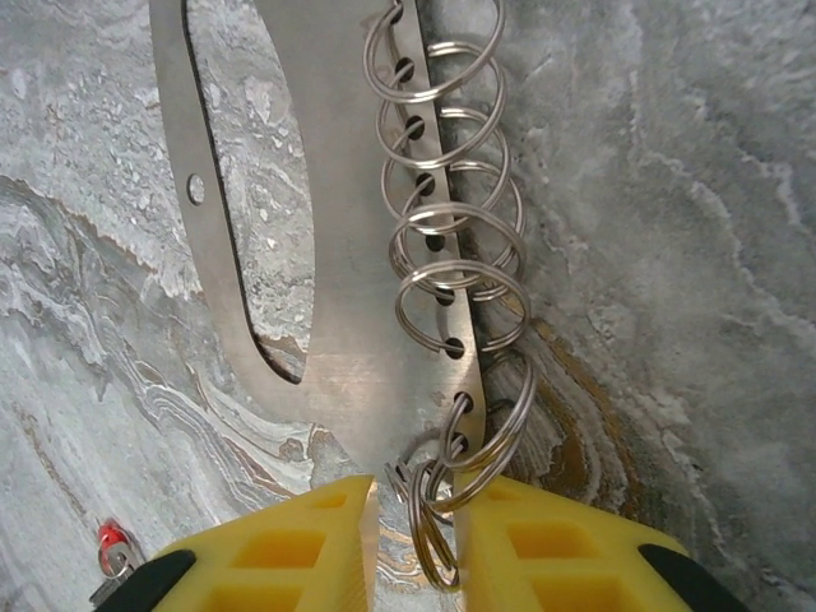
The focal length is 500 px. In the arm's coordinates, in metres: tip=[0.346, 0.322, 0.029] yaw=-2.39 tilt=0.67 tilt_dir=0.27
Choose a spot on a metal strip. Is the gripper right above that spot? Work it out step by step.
Metal strip: at (372, 385)
Spot straight below the gripper: (418, 492)
Offset right in the picture ≈ -0.017 m
Offset up in the picture ≈ 0.016 m
Picture right, in the arm's axes = (cos(yaw), sin(yaw)) = (cos(-2.39), sin(-2.39)) = (-0.731, -0.683)
Picture up, in the arm's axes = (-sin(yaw), cos(yaw)) = (0.683, -0.731)
Move = offset right × picture right + offset up × picture up = -0.017 × (-0.731, -0.683) + 0.016 × (0.683, -0.731) = (0.023, 0.000) m
New position = tip + move = (0.346, 0.322) + (0.023, 0.000) = (0.369, 0.322) m
Distance to move = √(0.023² + 0.000²) = 0.023 m
Lined up (within 0.02 m)? 0.023 ≥ 0.02, so no
